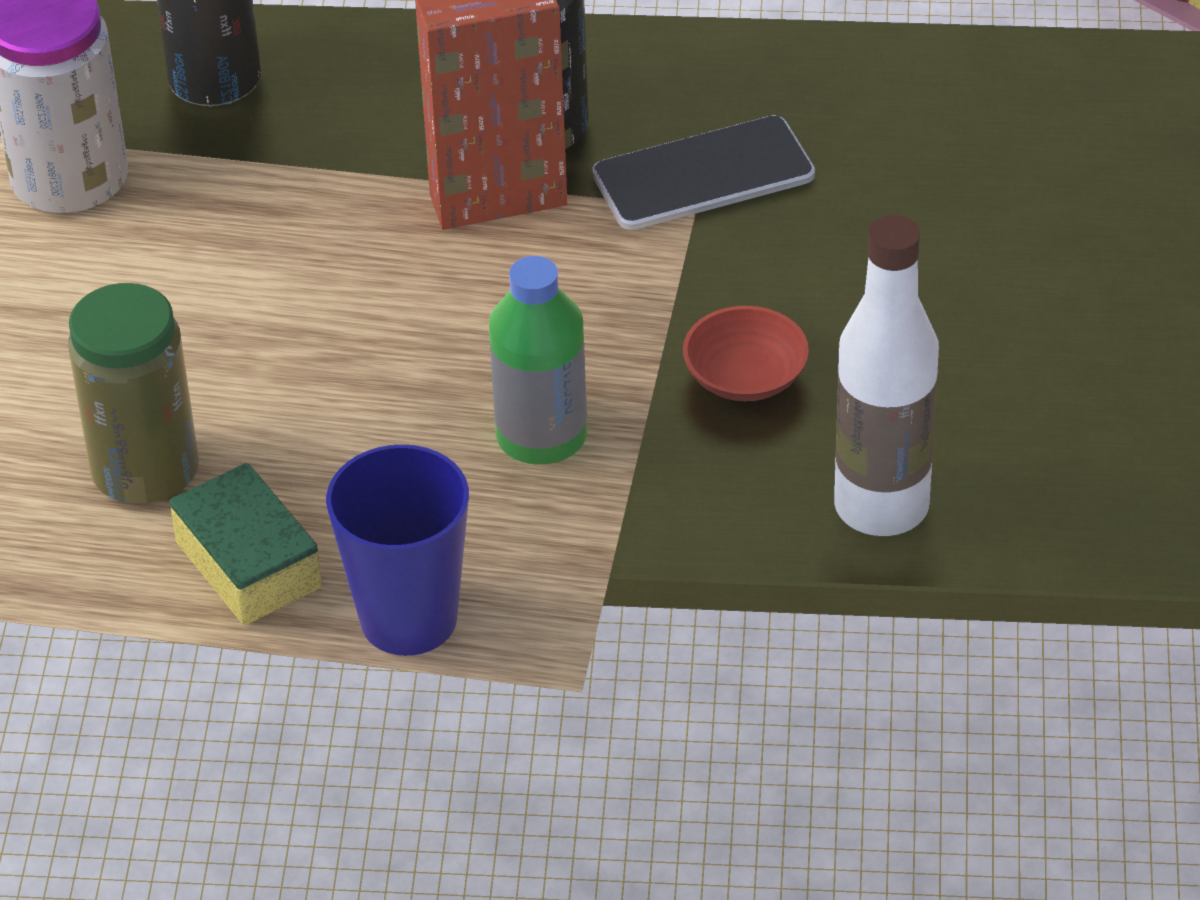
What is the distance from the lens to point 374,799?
10.859 feet

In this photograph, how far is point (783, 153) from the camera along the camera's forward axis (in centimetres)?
255.7

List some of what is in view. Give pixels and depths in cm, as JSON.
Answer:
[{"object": "box", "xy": [492, 107], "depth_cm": 245.7}, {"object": "bottle", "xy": [887, 391], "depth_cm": 222.7}]

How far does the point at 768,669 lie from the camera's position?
11.169ft

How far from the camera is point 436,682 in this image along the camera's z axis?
3.403 meters

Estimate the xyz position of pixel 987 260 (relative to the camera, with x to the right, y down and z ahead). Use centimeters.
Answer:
(26.0, -12.7, 249.1)

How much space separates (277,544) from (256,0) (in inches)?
75.18

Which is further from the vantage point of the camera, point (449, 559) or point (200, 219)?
point (200, 219)

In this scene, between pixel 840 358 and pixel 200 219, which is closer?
pixel 840 358

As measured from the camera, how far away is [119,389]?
89.41 inches

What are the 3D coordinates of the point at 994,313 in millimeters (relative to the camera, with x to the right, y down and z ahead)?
(261, -90, 2455)

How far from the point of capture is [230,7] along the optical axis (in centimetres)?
255.9

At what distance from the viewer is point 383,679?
340.7 cm

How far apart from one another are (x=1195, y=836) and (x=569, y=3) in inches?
44.96

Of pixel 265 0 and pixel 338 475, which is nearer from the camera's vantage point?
pixel 338 475

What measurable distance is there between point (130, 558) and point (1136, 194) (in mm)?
735

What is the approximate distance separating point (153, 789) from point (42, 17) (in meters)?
1.048

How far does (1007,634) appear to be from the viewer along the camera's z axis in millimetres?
3427
